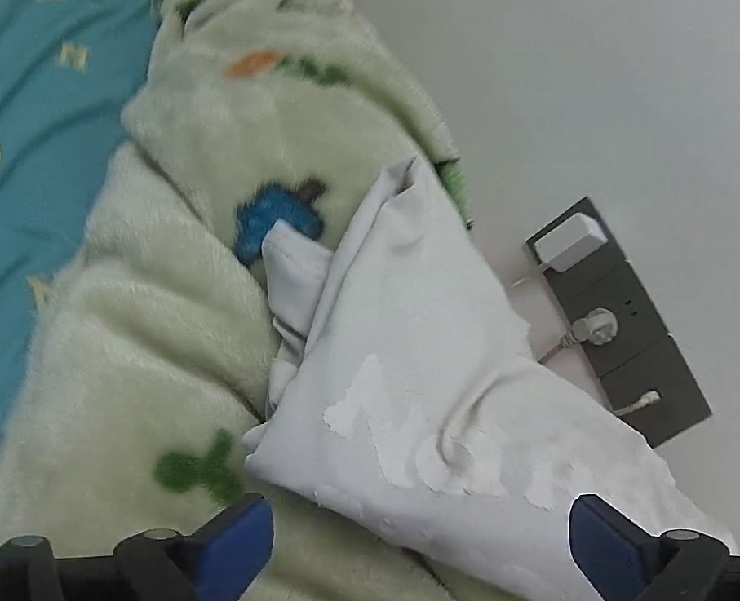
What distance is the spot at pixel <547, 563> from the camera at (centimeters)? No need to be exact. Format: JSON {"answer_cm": 26}
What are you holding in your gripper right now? Nothing that I can see
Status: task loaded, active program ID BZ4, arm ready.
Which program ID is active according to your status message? BZ4
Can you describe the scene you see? A pale, folded piece of fabric with peeling white lettering lies on a fuzzy light green blanket with colorful motifs, next to teal bedding. To the right is a pale wall with a dark outlet panel that has a white adapter and cables plugged in. Two gripper fingers are visible at the bottom of the view.
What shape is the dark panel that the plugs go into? A long rectangle
